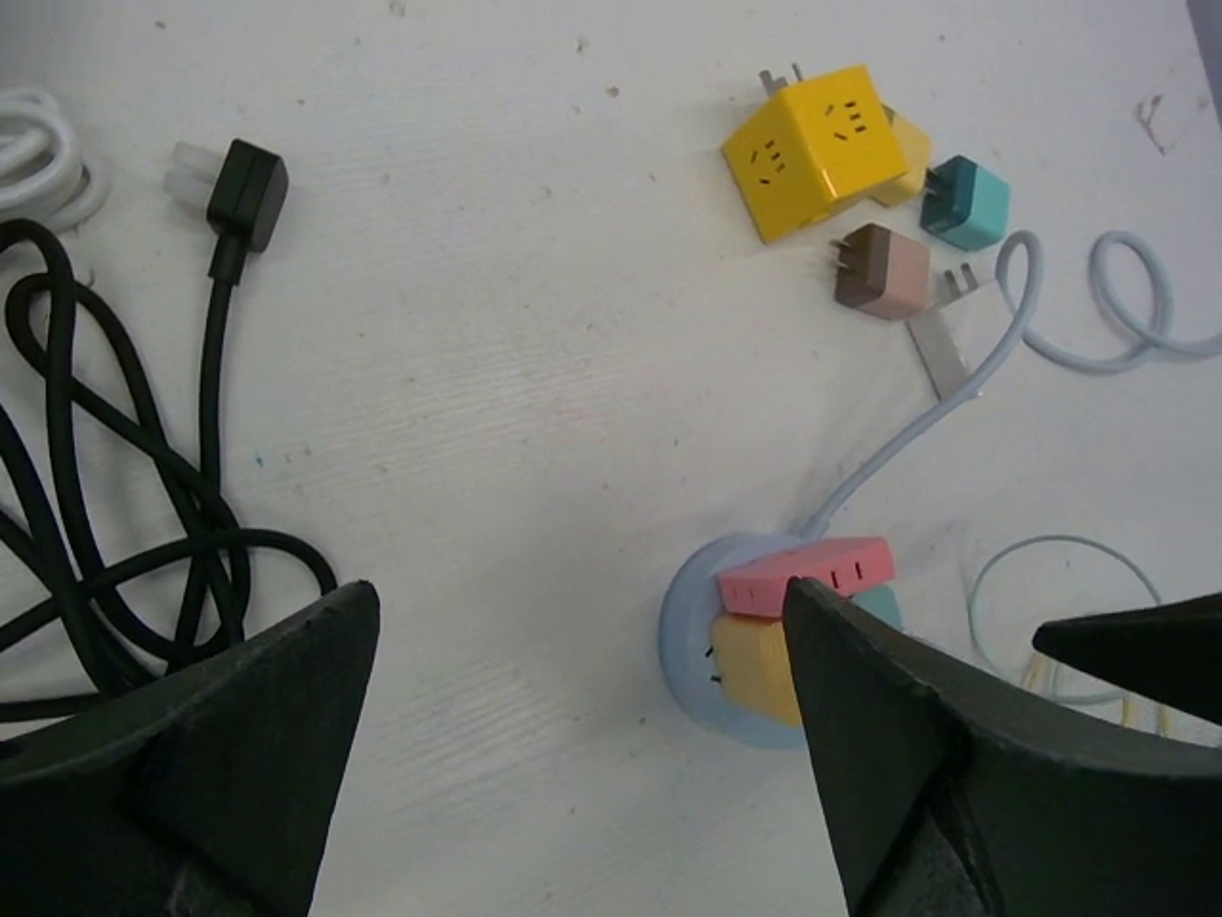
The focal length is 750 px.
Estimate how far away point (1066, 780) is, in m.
0.059
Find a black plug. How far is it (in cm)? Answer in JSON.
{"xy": [239, 190], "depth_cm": 27.4}
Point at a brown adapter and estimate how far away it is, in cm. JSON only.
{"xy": [884, 266], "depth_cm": 40.1}
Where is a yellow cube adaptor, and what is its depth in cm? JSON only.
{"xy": [821, 144], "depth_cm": 35.1}
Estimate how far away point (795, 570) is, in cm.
29.8
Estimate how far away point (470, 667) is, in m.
0.321
